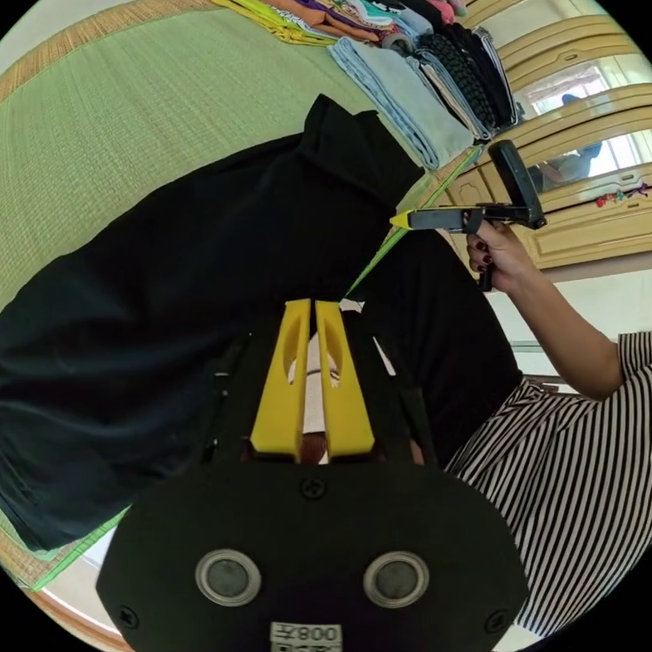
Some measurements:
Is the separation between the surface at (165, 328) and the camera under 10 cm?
no
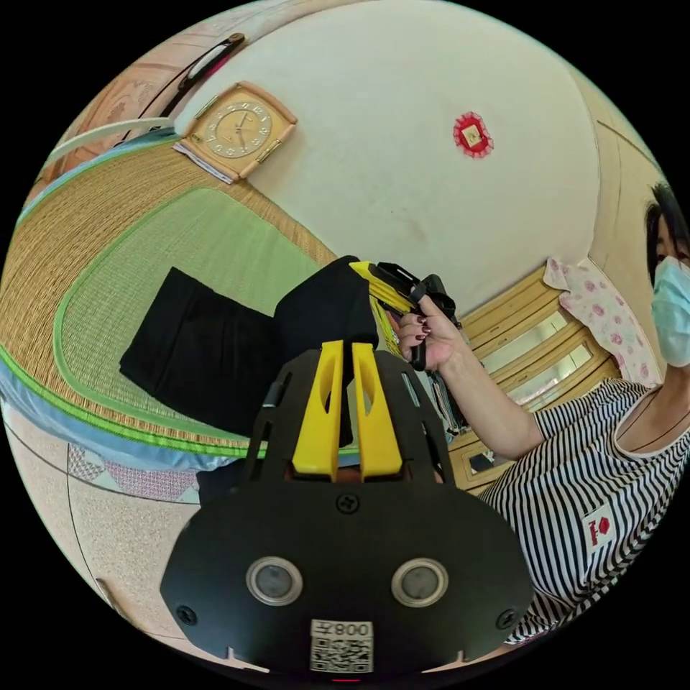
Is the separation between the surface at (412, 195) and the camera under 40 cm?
no
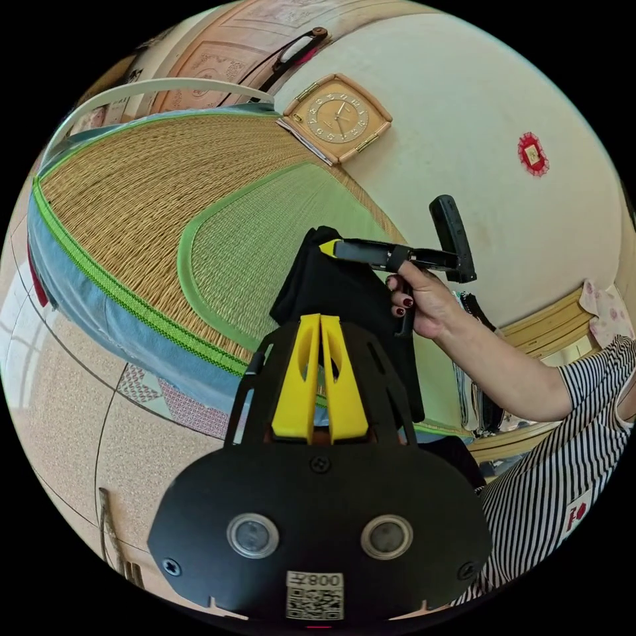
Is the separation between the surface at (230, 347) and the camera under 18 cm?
no
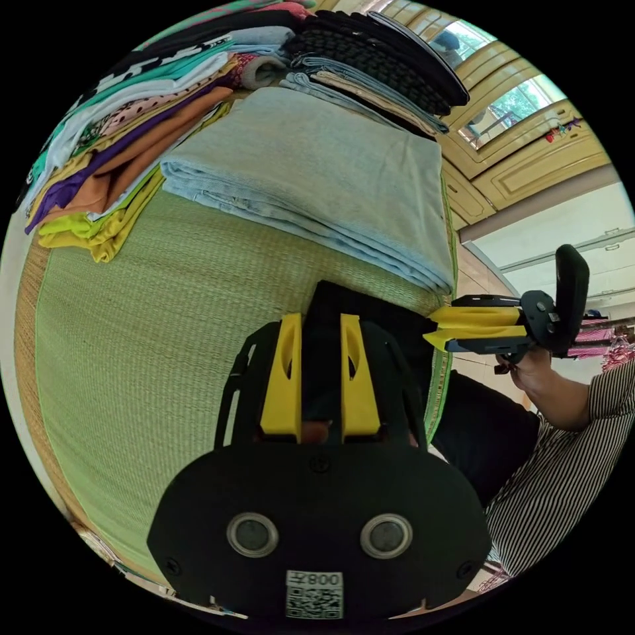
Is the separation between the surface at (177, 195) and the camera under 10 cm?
no
